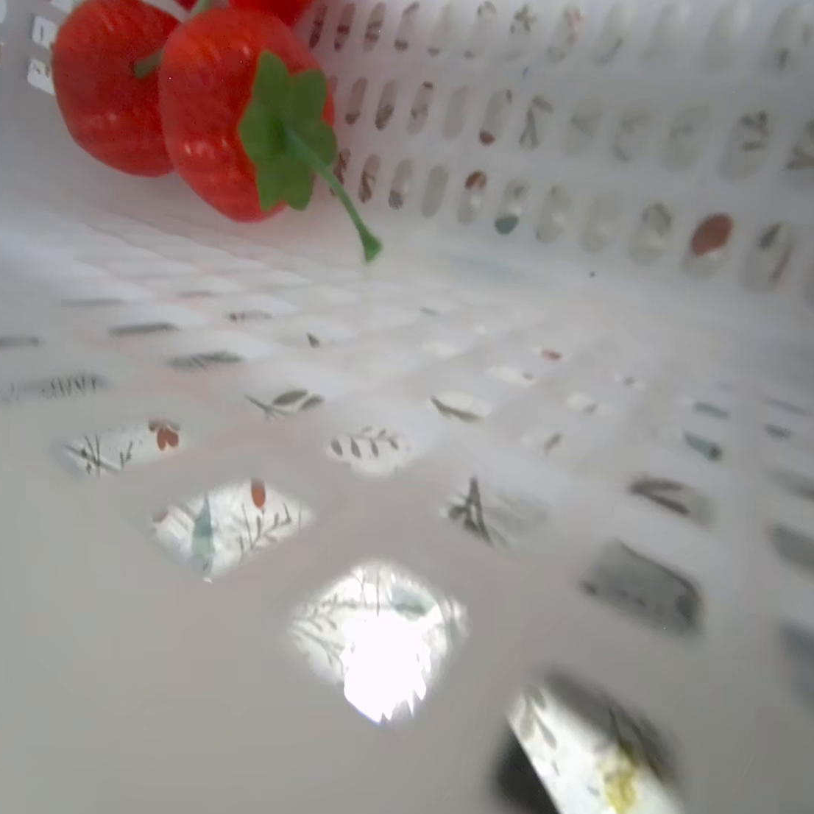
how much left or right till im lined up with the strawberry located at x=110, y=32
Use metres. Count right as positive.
-0.068
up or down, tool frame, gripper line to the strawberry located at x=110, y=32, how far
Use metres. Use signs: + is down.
-0.114
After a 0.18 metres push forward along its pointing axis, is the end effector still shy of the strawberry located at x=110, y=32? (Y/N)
N
